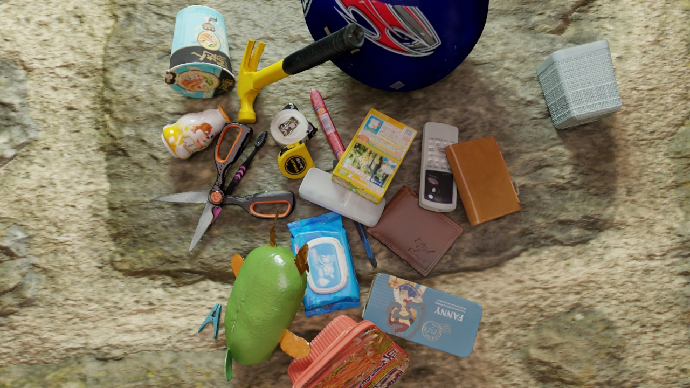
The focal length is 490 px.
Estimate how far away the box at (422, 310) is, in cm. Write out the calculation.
Opposite edges: (368, 297), (477, 332)
Real size across the line of sight ≈ 17.5 cm
Size in pixels = sqrt((477 - 368)^2 + (332 - 297)^2) = 114 px
Depth = focal length * real size / size in pixels = 490 * 17.5 / 114 = 75.2 cm
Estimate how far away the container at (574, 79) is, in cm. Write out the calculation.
Opposite edges: (568, 47), (586, 123)
Real size across the line of sight ≈ 12.5 cm
Size in pixels = sqrt((586 - 568)^2 + (123 - 47)^2) = 78 px
Depth = focal length * real size / size in pixels = 490 * 12.5 / 78 = 78.5 cm
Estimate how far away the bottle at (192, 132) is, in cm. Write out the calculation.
Opposite edges: (165, 147), (226, 113)
Real size across the line of sight ≈ 11.3 cm
Size in pixels = sqrt((226 - 165)^2 + (147 - 113)^2) = 70 px
Depth = focal length * real size / size in pixels = 490 * 11.3 / 70 = 79.1 cm
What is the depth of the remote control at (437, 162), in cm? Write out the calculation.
Opposite edges: (442, 123), (437, 212)
Real size across the line of sight ≈ 14.3 cm
Size in pixels = sqrt((442 - 437)^2 + (212 - 123)^2) = 89 px
Depth = focal length * real size / size in pixels = 490 * 14.3 / 89 = 78.7 cm
